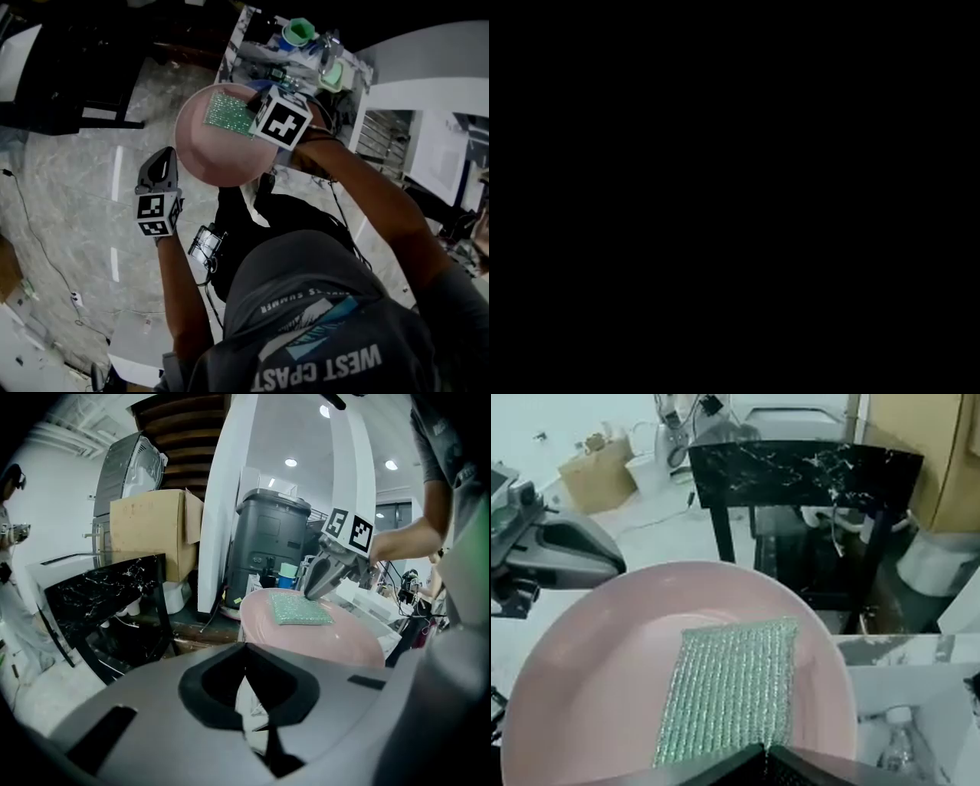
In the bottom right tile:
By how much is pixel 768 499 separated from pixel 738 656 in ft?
1.549

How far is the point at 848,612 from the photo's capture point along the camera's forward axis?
817 millimetres

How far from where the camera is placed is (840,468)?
1.489 ft

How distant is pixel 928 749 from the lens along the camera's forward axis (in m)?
0.184

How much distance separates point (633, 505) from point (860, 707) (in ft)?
9.012

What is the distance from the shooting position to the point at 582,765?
13.8 cm

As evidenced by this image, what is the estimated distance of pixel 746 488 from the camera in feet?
1.709

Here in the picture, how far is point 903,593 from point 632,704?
101.5cm

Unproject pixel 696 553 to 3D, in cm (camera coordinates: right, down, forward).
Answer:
(-27.2, -25.7, 165.9)

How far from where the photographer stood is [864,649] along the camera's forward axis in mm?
164

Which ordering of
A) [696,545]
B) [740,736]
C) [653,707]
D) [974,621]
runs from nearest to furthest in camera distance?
[740,736], [653,707], [974,621], [696,545]

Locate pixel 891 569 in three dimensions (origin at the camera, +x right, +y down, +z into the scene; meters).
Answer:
(0.693, -0.115, 0.917)

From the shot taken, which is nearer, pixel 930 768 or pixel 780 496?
pixel 930 768

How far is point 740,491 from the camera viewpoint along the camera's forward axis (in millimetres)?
528

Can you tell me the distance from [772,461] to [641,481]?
96.54 inches

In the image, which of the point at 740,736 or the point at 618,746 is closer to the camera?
the point at 740,736

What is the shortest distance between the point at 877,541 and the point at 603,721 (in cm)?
70.5

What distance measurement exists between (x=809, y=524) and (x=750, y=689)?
1.075 metres

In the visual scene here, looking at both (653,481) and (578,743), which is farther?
(653,481)

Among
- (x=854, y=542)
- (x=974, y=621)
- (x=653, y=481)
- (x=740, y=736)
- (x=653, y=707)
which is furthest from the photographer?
(x=653, y=481)

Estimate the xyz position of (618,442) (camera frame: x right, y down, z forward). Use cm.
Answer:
(-129.8, -163.6, 232.2)

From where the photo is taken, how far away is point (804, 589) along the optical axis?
0.828 meters

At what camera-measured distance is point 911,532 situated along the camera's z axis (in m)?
1.064
